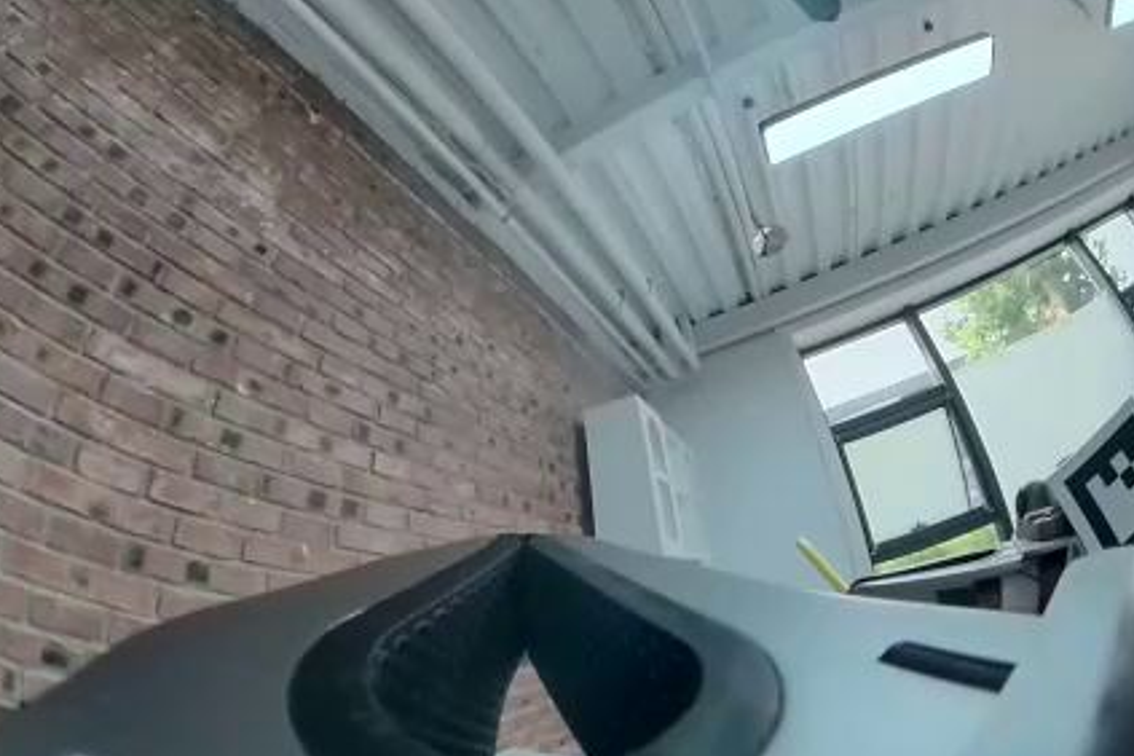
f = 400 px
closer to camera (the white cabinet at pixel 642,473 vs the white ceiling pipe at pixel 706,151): the white cabinet
